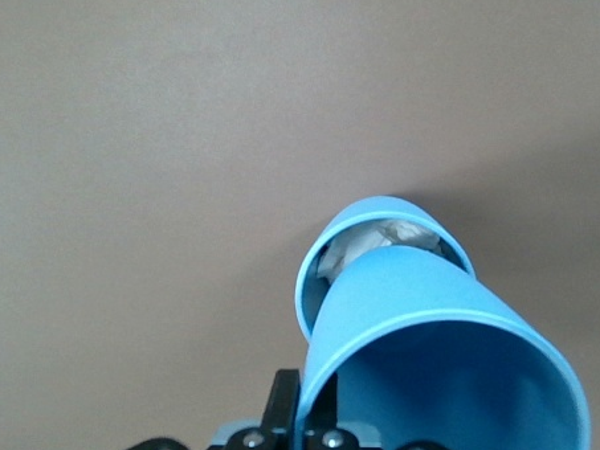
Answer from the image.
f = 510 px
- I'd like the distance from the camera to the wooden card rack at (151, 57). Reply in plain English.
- No wooden card rack in view, so I can't say.
